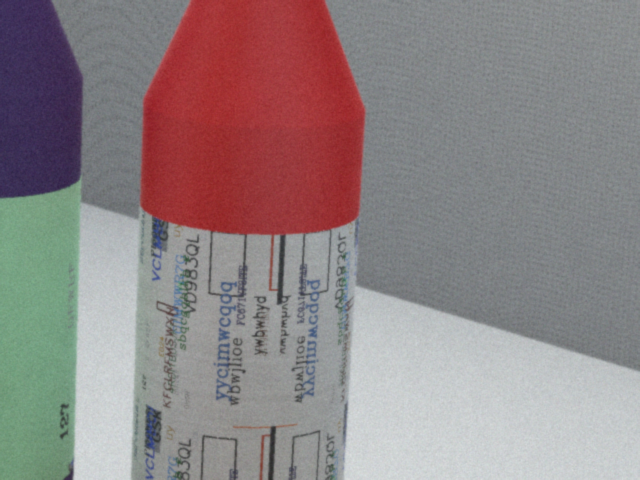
Give me the range from the camera to point (144,275). Report lengths in centimeters. Roughly is fine. Spell it out. Seventy-one centimetres.
distance from camera to point (351,10) in centimeters? Roughly is fine. Spell it out. Three hundred seventy-two centimetres.
How far into the scene is point (88,392), counting from the camera in centimeters? Roughly is fine. Spell it out. Three hundred seventeen centimetres.
From the camera, how far is point (5,298) in centimeters? Roughly is fine. Spell it out. Seventy-two centimetres.
Where along the depth axis is point (622,135), counting from the camera in centimeters? Roughly is fine. Spell it out. Three hundred thirty-six centimetres.
If I'm looking through this camera, how far away is point (324,227) in centimeters? Roughly is fine. Spell it out. Sixty-nine centimetres.
What's the camera depth reading for point (355,386) in centimeters? Roughly is fine. Spell it out. Three hundred twenty-six centimetres.
